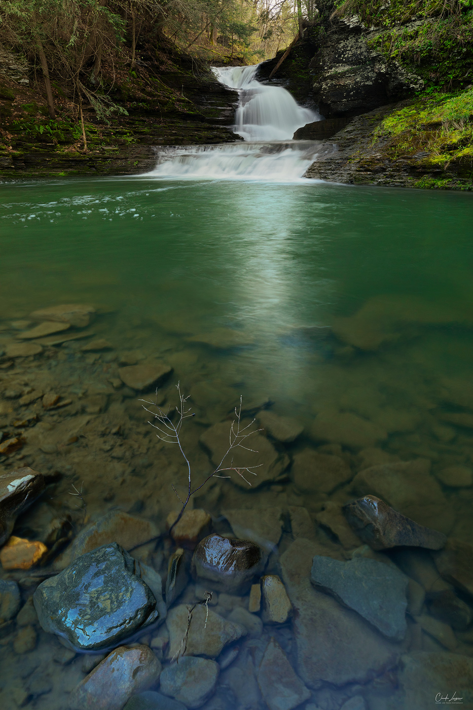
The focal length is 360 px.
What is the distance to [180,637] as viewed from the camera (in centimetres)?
130

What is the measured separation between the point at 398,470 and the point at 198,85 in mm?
25315

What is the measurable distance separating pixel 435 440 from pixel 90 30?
64.6 ft

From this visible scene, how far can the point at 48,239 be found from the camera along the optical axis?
6344mm

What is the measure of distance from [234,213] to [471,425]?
7.39 m

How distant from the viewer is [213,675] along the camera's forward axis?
122cm

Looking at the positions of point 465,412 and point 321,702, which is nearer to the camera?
point 321,702

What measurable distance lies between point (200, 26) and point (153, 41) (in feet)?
9.71

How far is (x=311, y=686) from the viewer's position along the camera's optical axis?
3.92 feet

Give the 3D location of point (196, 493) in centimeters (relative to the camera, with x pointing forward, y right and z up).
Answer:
(188, -21, -72)

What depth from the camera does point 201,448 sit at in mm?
2156

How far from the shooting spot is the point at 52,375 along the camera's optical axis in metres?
2.69

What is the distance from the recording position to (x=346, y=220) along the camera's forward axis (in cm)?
749

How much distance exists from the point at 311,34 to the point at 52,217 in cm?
2324

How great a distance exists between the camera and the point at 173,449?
214 cm

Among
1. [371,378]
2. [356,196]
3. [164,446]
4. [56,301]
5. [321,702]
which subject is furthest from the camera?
[356,196]

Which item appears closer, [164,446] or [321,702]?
[321,702]

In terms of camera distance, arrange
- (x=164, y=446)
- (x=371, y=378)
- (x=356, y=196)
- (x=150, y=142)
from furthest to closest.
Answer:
(x=150, y=142)
(x=356, y=196)
(x=371, y=378)
(x=164, y=446)

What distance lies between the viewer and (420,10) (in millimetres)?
13352

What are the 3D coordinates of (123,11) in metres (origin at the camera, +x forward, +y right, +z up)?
(18.50, -5.75, 17.54)

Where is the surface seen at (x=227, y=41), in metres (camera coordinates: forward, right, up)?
(31.69, -0.75, 27.42)

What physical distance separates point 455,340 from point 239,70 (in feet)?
95.9

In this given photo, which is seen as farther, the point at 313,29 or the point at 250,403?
the point at 313,29
